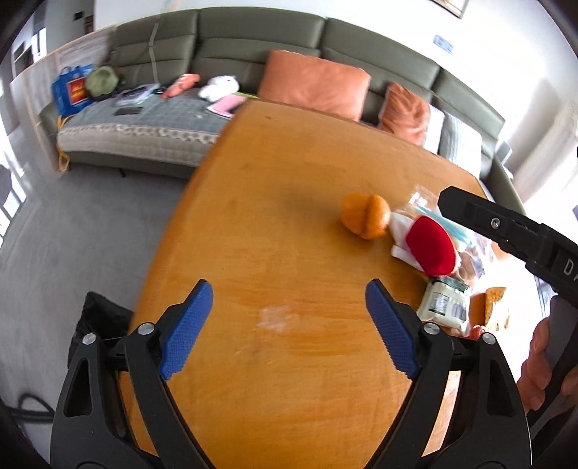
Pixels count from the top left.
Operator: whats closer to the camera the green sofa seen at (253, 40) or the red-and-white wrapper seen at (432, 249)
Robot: The red-and-white wrapper
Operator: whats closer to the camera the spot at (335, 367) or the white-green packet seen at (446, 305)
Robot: The spot at (335, 367)
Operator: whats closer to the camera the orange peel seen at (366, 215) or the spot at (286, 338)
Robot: The spot at (286, 338)
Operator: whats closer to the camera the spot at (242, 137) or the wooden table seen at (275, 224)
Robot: The wooden table seen at (275, 224)
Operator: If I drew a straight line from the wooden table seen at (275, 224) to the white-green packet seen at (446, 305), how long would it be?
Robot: About 25.7 centimetres
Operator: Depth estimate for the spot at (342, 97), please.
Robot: About 99.8 centimetres
